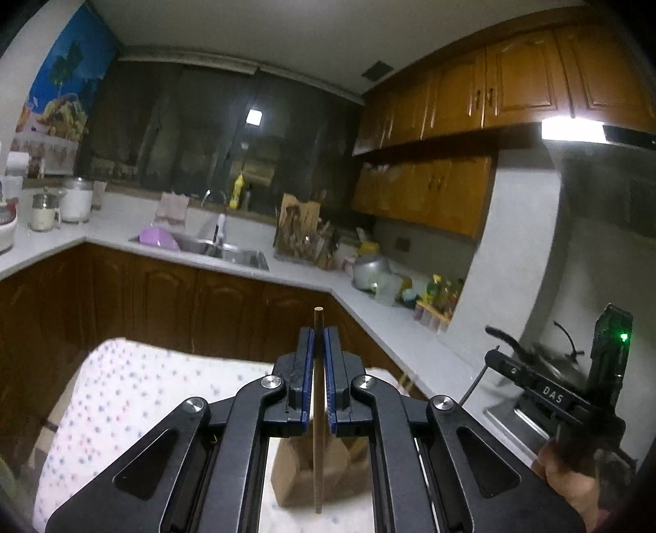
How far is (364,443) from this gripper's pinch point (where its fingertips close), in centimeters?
29.9

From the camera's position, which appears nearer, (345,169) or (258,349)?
(258,349)

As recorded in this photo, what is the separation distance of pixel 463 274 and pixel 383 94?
1.382m

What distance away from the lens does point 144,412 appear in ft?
1.077

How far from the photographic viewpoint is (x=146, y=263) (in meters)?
1.072

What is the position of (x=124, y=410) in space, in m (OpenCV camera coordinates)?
(-0.348, 0.255, 0.306)

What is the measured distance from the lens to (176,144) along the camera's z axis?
1.551 meters

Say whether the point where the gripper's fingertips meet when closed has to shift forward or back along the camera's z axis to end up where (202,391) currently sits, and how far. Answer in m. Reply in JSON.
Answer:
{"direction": "forward", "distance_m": 0.318}

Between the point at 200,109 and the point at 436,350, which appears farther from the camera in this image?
the point at 200,109

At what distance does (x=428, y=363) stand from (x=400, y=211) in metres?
0.893

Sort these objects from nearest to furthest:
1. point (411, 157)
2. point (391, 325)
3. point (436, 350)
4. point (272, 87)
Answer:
point (436, 350) → point (391, 325) → point (411, 157) → point (272, 87)

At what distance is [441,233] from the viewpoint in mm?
1402

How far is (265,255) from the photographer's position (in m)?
1.717

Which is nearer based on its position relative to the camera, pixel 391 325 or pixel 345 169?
pixel 391 325

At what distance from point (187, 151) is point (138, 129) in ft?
1.661

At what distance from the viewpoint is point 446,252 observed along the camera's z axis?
1339 mm

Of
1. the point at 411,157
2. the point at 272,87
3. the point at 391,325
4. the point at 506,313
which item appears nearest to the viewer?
the point at 506,313

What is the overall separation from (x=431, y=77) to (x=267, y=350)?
183.4 cm

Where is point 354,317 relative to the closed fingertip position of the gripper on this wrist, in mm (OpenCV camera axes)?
(170, 176, 956)

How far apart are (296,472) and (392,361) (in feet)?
2.068

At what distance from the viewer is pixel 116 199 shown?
135.7cm

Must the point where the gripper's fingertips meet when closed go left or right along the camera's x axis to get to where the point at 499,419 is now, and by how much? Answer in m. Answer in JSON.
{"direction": "right", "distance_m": 0.489}

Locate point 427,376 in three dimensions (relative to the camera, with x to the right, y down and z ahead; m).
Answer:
(0.335, 0.322, 0.663)

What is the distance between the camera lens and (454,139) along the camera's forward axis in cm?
91.5

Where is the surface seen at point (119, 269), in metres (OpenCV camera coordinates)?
(-1.022, -0.001, 1.024)

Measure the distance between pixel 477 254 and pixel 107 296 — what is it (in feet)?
5.946

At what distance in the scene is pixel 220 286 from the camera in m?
1.222
